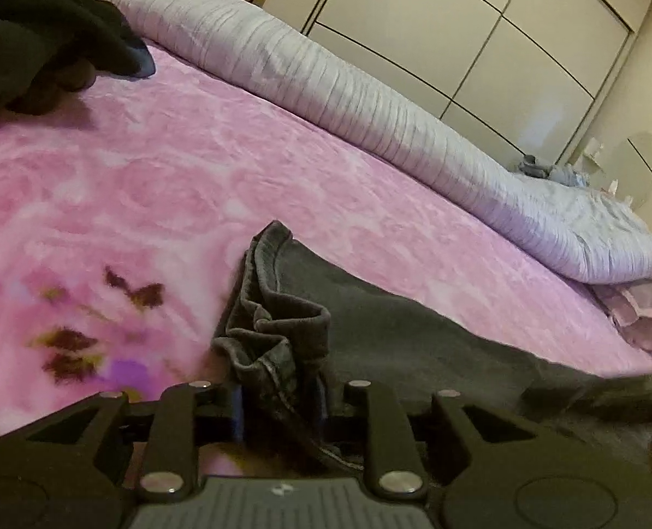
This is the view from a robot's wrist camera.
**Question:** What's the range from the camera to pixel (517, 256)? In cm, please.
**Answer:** The depth is 81.1 cm.

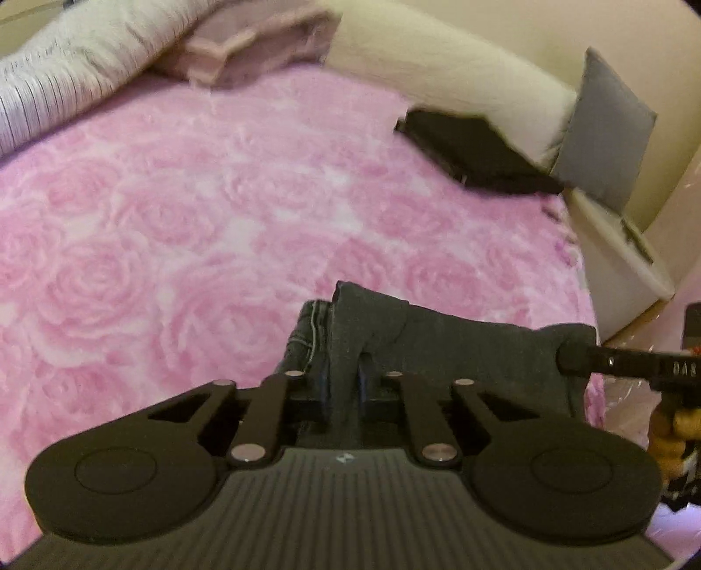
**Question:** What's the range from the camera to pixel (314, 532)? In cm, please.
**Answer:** The depth is 4.2 cm.

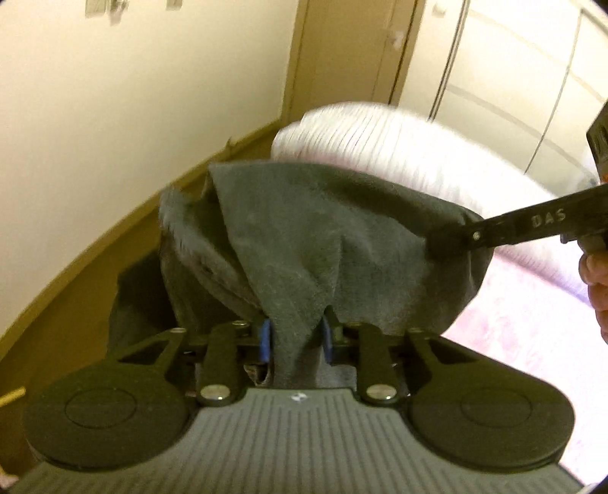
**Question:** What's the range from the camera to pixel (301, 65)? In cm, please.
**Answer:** The depth is 170.8 cm.

